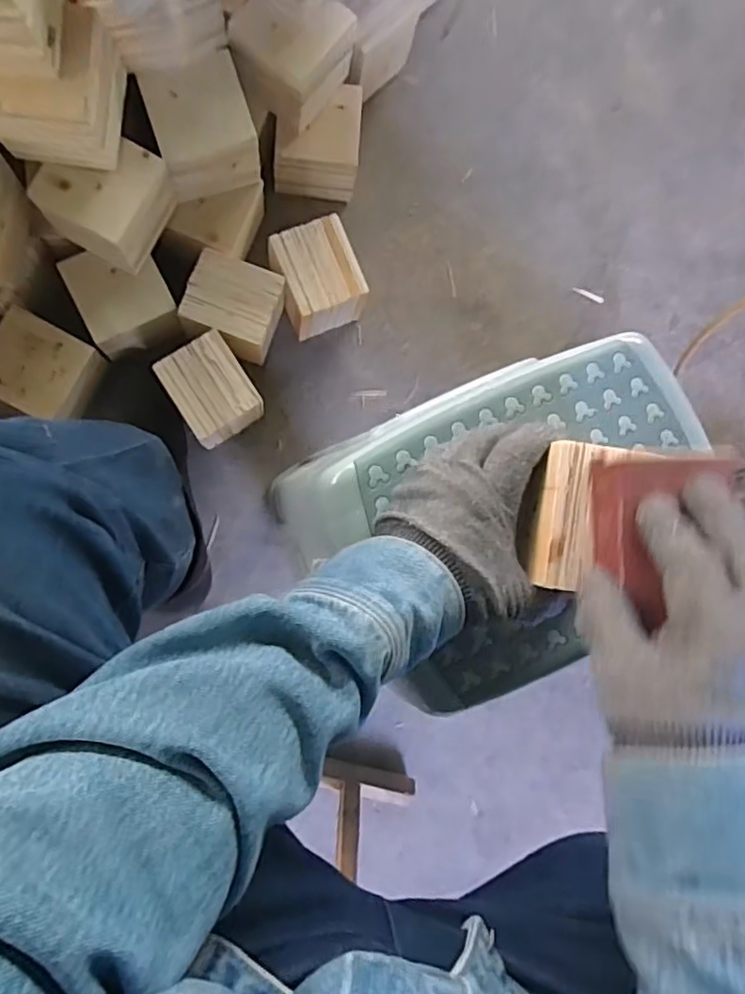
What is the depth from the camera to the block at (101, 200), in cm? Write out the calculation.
Opposite edges: (41, 164), (160, 235)
Actual size across the line of sight ≈ 14.1 cm
Size in the image = √((160 − 41)² + (235 − 164)²) = 139 px
Focal length ≈ 630 px
Distance from the camera = focal length × actual size / size in the image = 630 × 14.1 / 139 = 63.9 cm
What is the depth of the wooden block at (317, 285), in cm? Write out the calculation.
Opposite edges: (299, 224), (338, 328)
Actual size across the line of sight ≈ 12.9 cm
Size in the image = √((338 − 299)² + (328 − 224)²) = 111 px
Distance from the camera = focal length × actual size / size in the image = 630 × 12.9 / 111 = 73.2 cm
